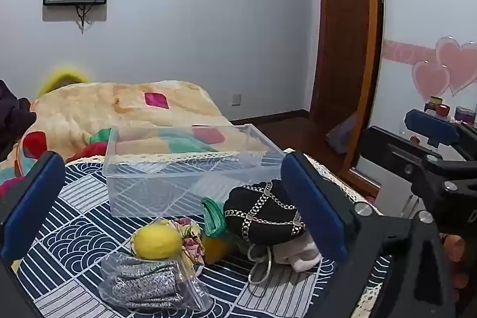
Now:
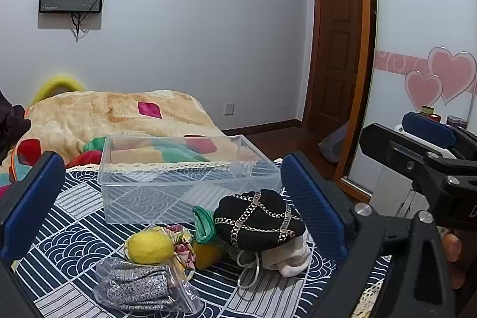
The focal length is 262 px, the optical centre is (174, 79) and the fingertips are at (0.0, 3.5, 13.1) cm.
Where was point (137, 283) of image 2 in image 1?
[144, 280]
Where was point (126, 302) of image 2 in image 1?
[132, 299]
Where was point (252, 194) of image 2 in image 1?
[264, 185]
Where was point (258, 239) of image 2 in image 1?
[270, 233]
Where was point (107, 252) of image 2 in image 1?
[113, 247]
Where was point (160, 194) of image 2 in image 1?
[167, 185]
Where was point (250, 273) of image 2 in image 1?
[262, 268]
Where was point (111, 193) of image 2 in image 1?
[117, 185]
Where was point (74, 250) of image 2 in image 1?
[79, 245]
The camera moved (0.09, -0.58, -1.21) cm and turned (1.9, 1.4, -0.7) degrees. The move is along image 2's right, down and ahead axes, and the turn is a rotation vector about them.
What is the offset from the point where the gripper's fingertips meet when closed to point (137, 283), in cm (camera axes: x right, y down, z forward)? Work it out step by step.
Same point in image 1: (144, 280)
Lens distortion: too large to triangulate
Depth by eye ≈ 19.0 cm
Right of the camera ≈ -3.4 cm
Down from the camera ≈ 19.3 cm
Offset = (right, down, depth) - fingertips = (-3.4, 19.3, 19.0) - (0.0, 3.5, 13.1) = (-3.4, 15.8, 5.9) cm
Between the fingers? no
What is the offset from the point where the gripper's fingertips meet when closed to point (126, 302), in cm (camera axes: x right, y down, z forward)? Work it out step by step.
Same point in image 1: (132, 299)
Lens distortion: too large to triangulate
Depth by eye ≈ 17.7 cm
Right of the camera ≈ -4.5 cm
Down from the camera ≈ 21.1 cm
Offset = (right, down, depth) - fingertips = (-4.5, 21.1, 17.7) - (0.0, 3.5, 13.1) = (-4.5, 17.6, 4.6) cm
Between the fingers? no
